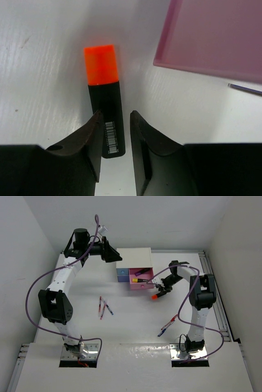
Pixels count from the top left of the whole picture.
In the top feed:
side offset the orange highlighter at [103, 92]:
1.1 cm to the left
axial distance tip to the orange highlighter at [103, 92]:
1.8 cm
